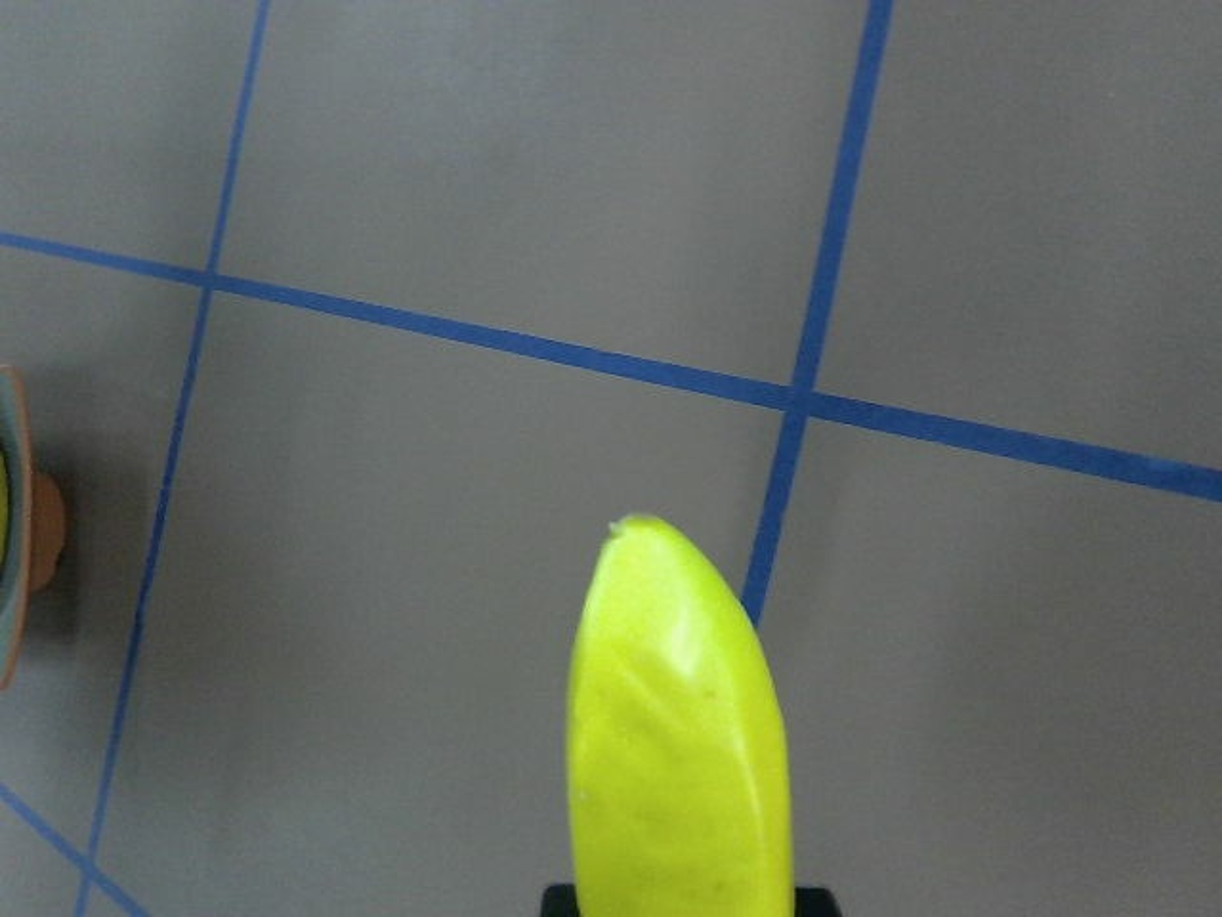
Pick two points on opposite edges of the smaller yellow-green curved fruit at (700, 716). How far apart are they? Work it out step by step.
Physical span ≈ 3.6 cm
Edges: (570, 721), (780, 713)
Span in pixels = √((780 − 570)² + (721 − 713)²) = 210 px
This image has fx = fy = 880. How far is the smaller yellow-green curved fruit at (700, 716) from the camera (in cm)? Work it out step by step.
Depth = focal length × physical span / span in pixels = 880 × 3.6 / 210 = 15.1 cm
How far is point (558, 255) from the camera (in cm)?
42.4
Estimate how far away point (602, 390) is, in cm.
40.5
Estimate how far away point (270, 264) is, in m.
0.533
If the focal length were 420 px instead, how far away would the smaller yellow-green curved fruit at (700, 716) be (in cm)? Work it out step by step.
Depth = focal length × physical span / span in pixels = 420 × 3.6 / 210 = 7.2 cm
